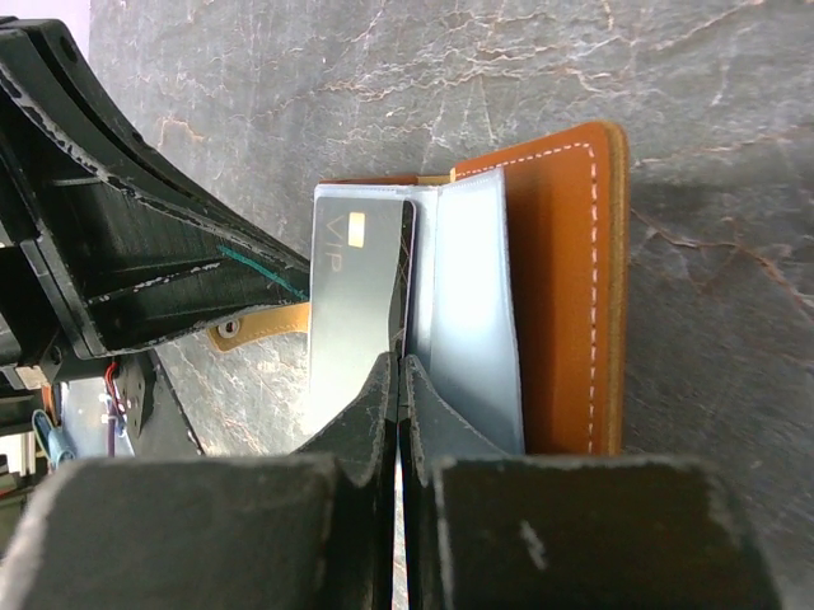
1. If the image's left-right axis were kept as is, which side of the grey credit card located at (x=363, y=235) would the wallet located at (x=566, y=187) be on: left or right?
right
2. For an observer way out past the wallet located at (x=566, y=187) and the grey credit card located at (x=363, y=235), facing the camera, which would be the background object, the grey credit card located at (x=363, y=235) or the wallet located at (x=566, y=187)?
the wallet
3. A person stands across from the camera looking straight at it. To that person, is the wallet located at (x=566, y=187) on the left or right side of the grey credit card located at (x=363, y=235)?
left
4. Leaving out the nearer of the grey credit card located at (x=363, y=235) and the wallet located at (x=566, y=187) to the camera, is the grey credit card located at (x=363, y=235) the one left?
yes
